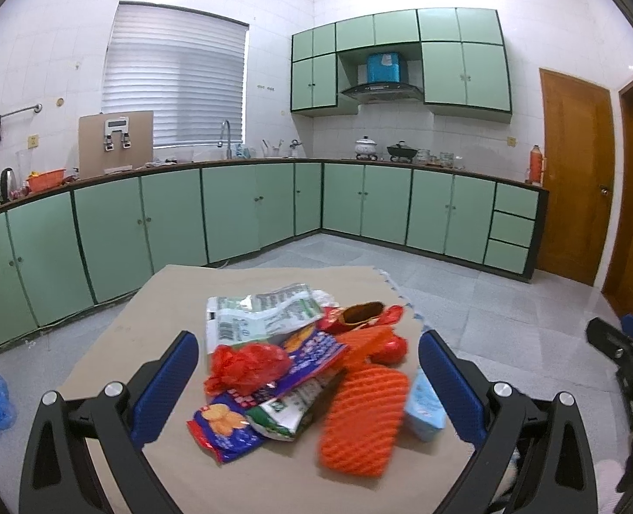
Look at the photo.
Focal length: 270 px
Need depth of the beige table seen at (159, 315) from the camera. 0.43 m
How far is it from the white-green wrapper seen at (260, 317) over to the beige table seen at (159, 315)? 0.22 m
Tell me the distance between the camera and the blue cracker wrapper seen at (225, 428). 0.23 m
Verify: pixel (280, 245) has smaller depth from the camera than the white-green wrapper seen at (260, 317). no
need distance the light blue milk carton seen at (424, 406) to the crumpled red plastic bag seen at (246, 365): 0.19 m
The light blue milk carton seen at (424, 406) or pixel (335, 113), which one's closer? the light blue milk carton seen at (424, 406)
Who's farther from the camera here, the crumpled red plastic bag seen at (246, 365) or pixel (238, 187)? pixel (238, 187)
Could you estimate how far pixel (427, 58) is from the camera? 1.74 m
